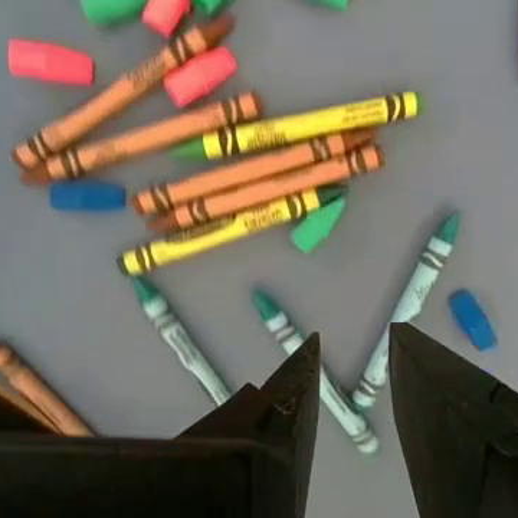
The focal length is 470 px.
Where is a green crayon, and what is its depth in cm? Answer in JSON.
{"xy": [276, 323], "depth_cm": 18.8}
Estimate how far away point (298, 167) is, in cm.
17.3
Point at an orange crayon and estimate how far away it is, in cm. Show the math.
Location: (363, 158)
Edges: (149, 226), (382, 154)
Apparent size = sqrt((382 - 149)**2 + (226 - 154)**2) = 244 px
Real size ~ 9.1 cm
Depth = focal length * real size / apparent size = 470 * 9.1 / 244 = 17.5 cm
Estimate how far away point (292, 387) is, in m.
0.07
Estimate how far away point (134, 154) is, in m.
0.17
